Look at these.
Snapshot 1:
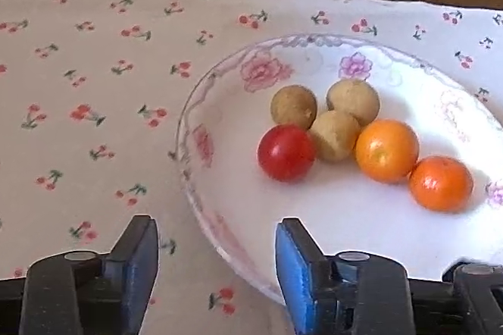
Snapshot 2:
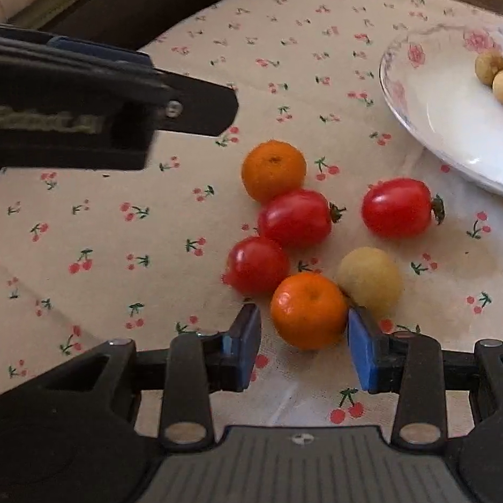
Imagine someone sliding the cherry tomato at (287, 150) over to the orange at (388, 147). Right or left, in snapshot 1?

Right

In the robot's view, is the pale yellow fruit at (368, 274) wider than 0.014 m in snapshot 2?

Yep

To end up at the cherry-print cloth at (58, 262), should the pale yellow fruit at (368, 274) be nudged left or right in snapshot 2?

Left

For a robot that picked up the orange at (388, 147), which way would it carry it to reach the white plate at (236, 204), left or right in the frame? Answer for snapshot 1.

Left

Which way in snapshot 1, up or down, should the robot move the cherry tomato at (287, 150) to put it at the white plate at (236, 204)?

Down

